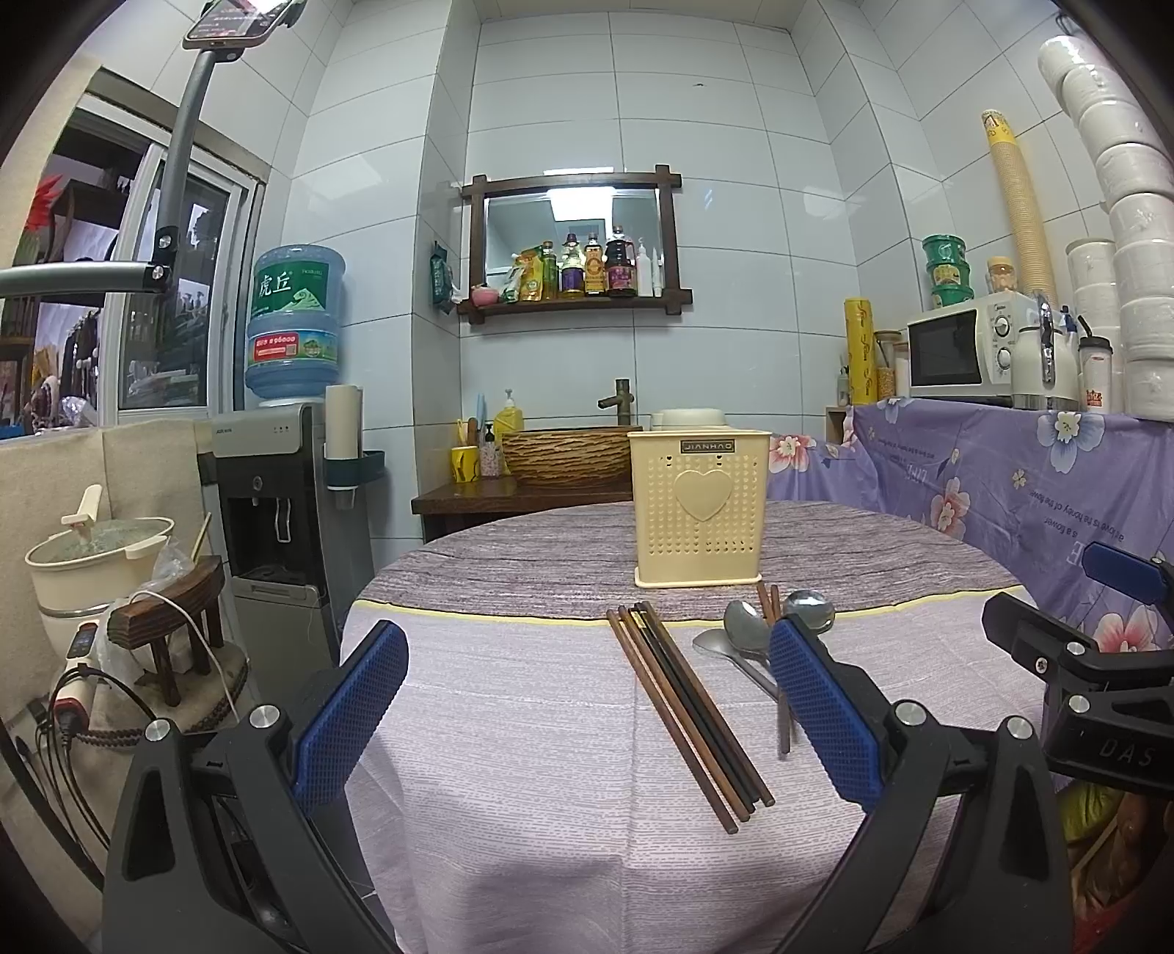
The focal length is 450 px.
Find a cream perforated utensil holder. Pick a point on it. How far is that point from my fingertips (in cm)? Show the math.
Where the fingertips would meet: pixel (587, 610), depth ~ 13.1 cm
Cream perforated utensil holder: pixel (698, 485), depth ~ 42.2 cm
Forward = object depth - fingertip depth = 42.2 - 13.1 = 29.1 cm
Right of the fingertips ~ 10.6 cm
Down from the fingertips ~ -4.2 cm
Total distance = sqrt(forward**2 + right**2 + down**2) = sqrt(29.1**2 + 10.6**2 + (-4.2)**2) = 31.3 cm
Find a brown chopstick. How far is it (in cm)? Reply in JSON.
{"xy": [650, 684], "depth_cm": 27.2}
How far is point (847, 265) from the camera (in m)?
1.342
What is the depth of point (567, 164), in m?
1.323
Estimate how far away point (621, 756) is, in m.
0.209
